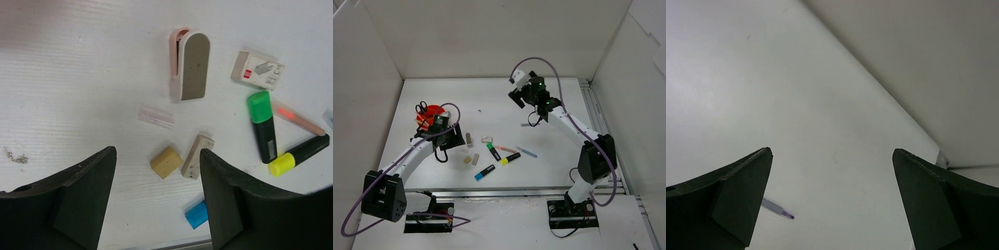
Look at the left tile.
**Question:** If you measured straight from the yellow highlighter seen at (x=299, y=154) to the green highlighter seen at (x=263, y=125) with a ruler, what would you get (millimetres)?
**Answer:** Around 95 millimetres.

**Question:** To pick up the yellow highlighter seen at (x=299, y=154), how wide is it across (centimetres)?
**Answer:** Around 2 centimetres.

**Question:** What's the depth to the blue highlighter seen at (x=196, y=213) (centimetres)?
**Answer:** Around 27 centimetres.

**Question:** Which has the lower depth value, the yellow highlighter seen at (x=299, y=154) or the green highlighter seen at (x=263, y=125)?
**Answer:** The green highlighter.

